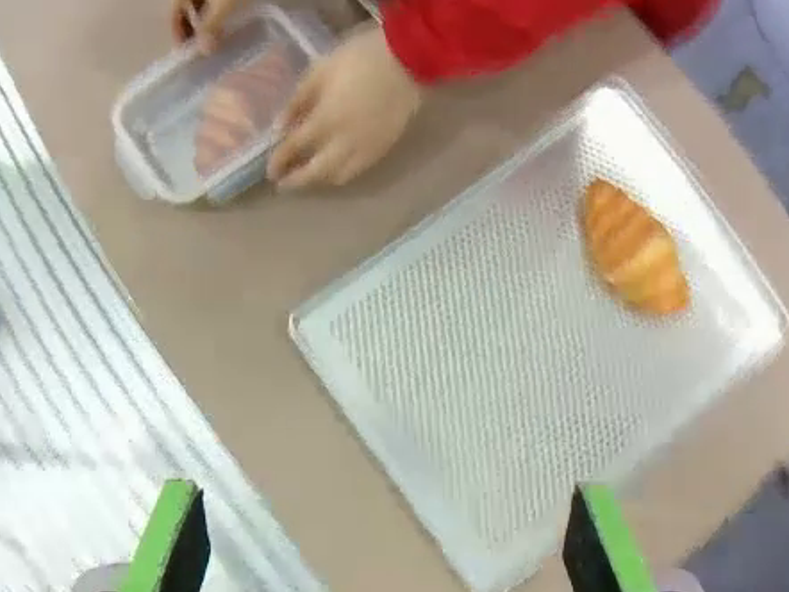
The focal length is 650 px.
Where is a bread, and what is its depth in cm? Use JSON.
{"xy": [632, 254], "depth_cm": 54.6}
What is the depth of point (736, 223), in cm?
59.5
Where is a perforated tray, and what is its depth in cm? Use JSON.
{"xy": [498, 384], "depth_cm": 57.2}
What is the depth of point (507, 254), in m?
0.589
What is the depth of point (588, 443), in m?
0.564
